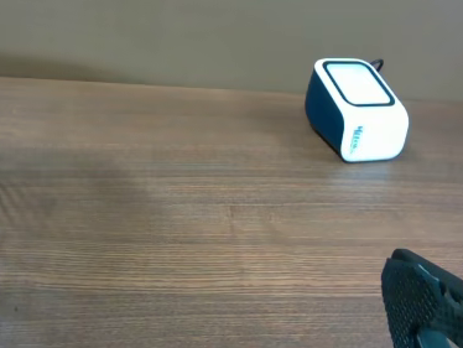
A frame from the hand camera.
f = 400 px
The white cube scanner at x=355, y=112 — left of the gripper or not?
nope
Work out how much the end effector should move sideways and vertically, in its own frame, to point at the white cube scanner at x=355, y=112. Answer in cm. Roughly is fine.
right: 20, down: 11
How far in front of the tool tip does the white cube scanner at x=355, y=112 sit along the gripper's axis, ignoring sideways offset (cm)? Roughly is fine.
35
